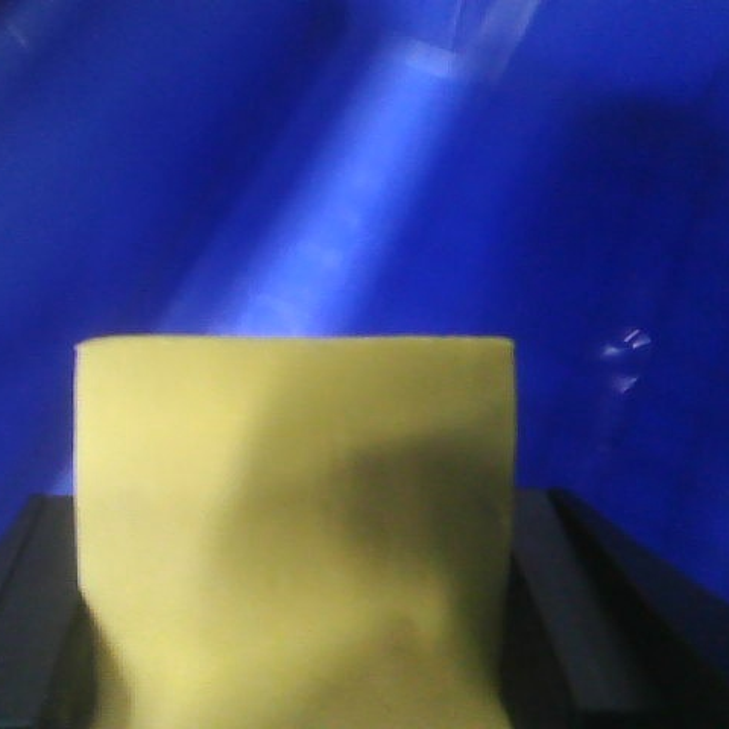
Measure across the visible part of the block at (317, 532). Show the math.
Physical size ≈ 5.2 cm
Opposite edges: (76, 532), (511, 532)
Apparent size = 511 − 76 = 435 px
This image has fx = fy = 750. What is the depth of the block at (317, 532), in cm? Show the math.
Distance from the camera = focal length × physical size / apparent size = 750 × 5.2 / 435 = 9.0 cm
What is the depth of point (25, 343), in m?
0.307
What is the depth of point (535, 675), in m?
0.080
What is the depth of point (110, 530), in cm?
8.8
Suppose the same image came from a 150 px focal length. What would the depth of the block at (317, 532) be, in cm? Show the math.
Distance from the camera = focal length × physical size / apparent size = 150 × 5.2 / 435 = 1.8 cm
